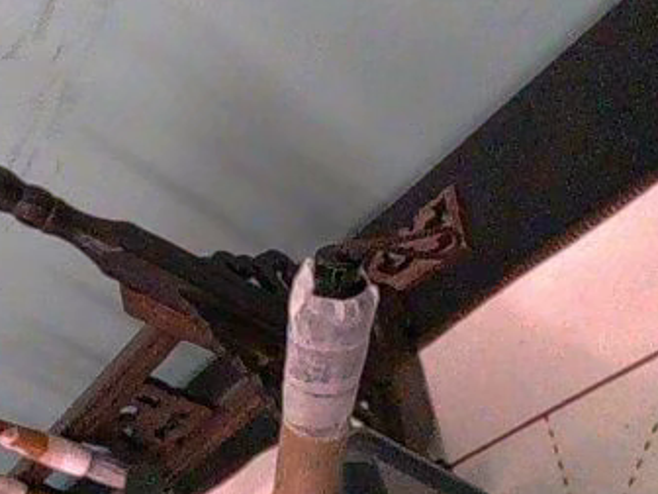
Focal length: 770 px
Operator: which one closer to camera, pixel (537, 59) or pixel (6, 281)?
Robot: Pixel (537, 59) sits closer.
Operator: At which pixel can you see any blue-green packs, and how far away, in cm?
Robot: I'd need a view that shows the blue-green packs, and this one doesn't.
Operator: How far is pixel (420, 467) away from pixel (212, 49)?
Robot: Roughly 18.7 cm.
Operator: Which object lies further away from the lens, the white end cap seen at (329, 342) or pixel (335, 59)?
Robot: Pixel (335, 59), it's more distant.
